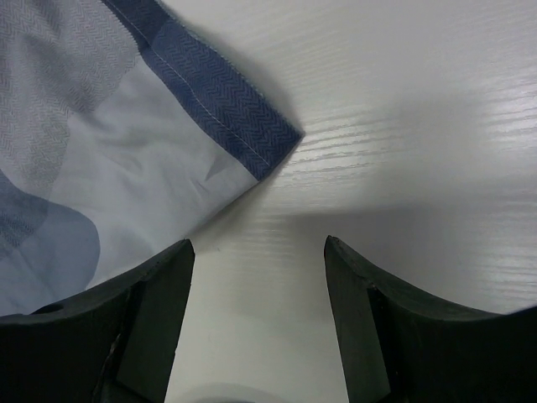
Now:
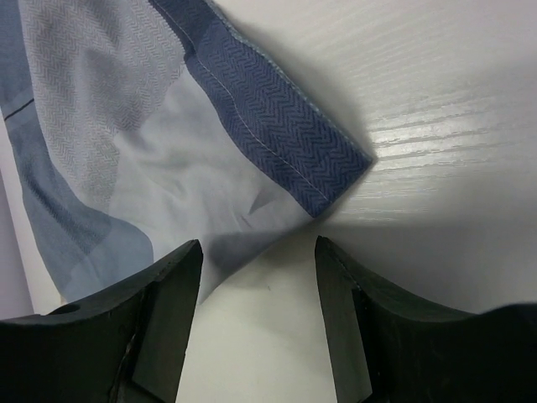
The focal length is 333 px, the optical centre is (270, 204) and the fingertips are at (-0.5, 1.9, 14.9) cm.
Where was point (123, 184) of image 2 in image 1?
[70, 166]
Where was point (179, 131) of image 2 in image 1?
[138, 112]
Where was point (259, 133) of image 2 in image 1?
[215, 112]
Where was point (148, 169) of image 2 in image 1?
[106, 147]
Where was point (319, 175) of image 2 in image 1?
[263, 146]
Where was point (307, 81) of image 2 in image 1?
[252, 72]
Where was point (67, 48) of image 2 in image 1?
[1, 32]
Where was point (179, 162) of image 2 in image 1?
[138, 140]
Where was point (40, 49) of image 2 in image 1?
out of view
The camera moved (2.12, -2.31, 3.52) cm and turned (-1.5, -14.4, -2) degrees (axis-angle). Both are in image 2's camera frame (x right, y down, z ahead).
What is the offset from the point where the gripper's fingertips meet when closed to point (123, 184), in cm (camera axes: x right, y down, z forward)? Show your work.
Same point in image 1: (70, 166)
Lens distortion: small
Corrected for the turn = (70, 166) rotated by (1.5, 14.4, 2) degrees = (172, 157)
Disparity in x = 172 - 123 = 49 px
Pixels from centre = 172 - 270 = -98 px
Depth = (focal length · move right - pixels from centre · move ahead) / disparity = (333 · 2.12 - (-98) · 3.52) / 49 = (705.96 - (-344.96)) / 49 = 1050.92 / 49 = 21.4 cm
Right of the camera = (x - centre x) · depth / focal length = (123 - 270) · 21.4 / 333 = -9.4 cm
Down from the camera = (y - centre y) · depth / focal length = (184 - 204) · 21.4 / 333 = -1.3 cm
From the fingertips = (right, down, depth) - fingertips = (-9.4, -1.3, 21.4) - (-0.5, 1.9, 14.9) = (-8.9, -3.2, 6.5) cm
Between the fingers? no
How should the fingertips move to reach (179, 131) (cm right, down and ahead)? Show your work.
Same point in image 1: (138, 112)
Lens distortion: small
Corrected for the turn = (138, 112) rotated by (1.5, 14.4, 2) degrees = (230, 106)
Disparity in x = 230 - 179 = 51 px
Pixels from centre = 230 - 270 = -40 px
Depth = (focal length · move right - pixels from centre · move ahead) / disparity = (333 · 2.12 - (-40) · 3.52) / 51 = (705.96 - (-140.8)) / 51 = 846.76 / 51 = 16.6 cm
Right of the camera = (x - centre x) · depth / focal length = (179 - 270) · 16.6 / 333 = -4.5 cm
Down from the camera = (y - centre y) · depth / focal length = (131 - 204) · 16.6 / 333 = -3.6 cm
From the fingertips = (right, down, depth) - fingertips = (-4.5, -3.6, 16.6) - (-0.5, 1.9, 14.9) = (-4.0, -5.5, 1.7) cm
Between the fingers? no
